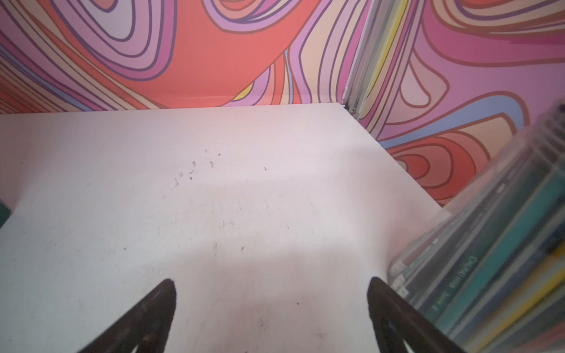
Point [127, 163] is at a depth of 26 cm.
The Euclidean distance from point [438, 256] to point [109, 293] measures 25 cm.
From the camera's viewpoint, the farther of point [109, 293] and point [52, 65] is point [52, 65].
